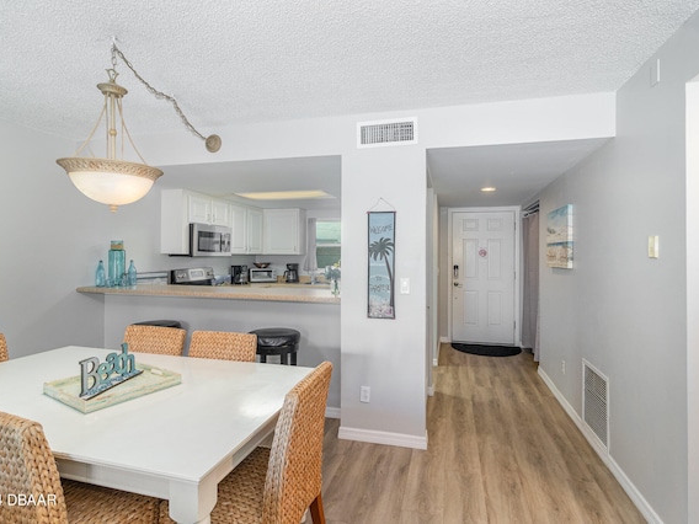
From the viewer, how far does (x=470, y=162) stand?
290cm

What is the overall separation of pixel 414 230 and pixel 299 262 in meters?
3.76

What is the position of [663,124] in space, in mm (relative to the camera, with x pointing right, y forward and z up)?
(1480, 1701, 646)

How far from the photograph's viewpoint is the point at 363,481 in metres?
2.15

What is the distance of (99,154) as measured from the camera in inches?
127

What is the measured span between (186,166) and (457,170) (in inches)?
91.8

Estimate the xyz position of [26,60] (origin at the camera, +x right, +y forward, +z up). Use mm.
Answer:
(-1724, 1941, 1074)

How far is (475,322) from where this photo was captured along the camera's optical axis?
18.4 ft

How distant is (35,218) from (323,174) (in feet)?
7.86

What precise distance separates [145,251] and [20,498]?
3.44 metres

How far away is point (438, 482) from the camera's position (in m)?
2.14

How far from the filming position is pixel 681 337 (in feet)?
5.16

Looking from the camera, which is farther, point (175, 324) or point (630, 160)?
point (175, 324)

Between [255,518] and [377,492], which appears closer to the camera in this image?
[255,518]

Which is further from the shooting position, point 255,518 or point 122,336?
point 122,336

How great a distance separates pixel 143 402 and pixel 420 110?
2329 millimetres

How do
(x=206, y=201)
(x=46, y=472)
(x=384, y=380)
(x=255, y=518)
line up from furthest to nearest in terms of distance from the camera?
(x=206, y=201)
(x=384, y=380)
(x=255, y=518)
(x=46, y=472)

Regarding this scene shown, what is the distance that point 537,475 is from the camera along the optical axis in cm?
220

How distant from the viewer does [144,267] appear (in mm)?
3998

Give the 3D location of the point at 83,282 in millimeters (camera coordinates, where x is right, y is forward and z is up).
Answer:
(-2510, 3425, -191)

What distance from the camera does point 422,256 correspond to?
2.54 metres

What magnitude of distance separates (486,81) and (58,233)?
359cm

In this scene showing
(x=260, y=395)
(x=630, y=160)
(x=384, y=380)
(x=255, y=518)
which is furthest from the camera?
(x=384, y=380)
